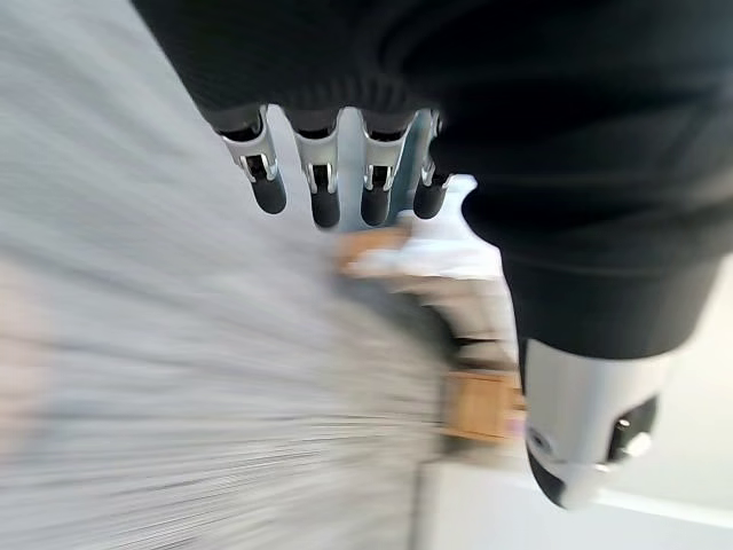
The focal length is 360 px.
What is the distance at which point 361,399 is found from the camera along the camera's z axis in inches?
44.78

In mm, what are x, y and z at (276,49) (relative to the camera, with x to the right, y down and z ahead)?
(-18, -45, 66)

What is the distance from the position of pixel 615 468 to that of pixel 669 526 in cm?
171.0

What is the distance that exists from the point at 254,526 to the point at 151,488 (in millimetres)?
298

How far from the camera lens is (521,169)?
0.221 feet

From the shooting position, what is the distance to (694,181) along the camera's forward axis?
0.203 feet

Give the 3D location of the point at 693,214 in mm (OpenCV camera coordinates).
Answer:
(59, -15, 67)

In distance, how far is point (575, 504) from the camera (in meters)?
0.169

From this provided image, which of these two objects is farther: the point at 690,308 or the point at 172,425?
the point at 172,425

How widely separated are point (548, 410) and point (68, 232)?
2.096 feet

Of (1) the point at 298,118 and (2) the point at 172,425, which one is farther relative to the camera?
(2) the point at 172,425

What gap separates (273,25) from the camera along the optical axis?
62mm

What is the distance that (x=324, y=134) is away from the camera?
0.128 m

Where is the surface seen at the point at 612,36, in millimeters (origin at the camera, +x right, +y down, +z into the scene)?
(33, -36, 49)

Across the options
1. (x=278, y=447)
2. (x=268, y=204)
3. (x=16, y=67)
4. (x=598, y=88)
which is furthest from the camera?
(x=278, y=447)

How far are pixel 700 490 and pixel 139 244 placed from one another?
84.54 inches

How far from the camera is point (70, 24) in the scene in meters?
0.498

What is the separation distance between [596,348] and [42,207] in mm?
655

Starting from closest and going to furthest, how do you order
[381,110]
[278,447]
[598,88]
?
[598,88]
[381,110]
[278,447]

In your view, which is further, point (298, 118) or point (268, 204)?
point (268, 204)

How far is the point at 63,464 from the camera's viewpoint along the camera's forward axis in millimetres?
523

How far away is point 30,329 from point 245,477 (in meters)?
0.505

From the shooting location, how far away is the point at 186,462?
67.3 cm
